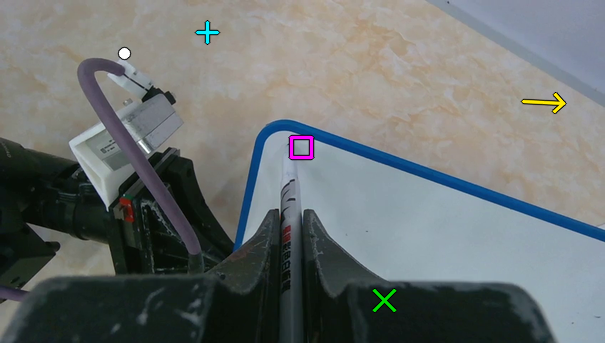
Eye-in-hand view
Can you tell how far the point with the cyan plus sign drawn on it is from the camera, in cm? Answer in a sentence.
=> The point with the cyan plus sign drawn on it sits about 38.4 cm away.
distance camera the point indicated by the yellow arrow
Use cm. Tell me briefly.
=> Looks like 39.3 cm.
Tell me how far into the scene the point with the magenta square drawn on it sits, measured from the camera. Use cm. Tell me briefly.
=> Close to 18.5 cm.
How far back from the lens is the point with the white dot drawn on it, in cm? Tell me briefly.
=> About 37.1 cm from the camera.
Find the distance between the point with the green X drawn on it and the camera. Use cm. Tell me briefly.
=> About 3.3 cm.
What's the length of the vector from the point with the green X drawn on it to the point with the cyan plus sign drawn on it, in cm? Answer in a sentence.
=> My estimate is 41.9 cm.
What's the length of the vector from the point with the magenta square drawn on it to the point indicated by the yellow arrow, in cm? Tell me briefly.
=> About 40.3 cm, straight-line.
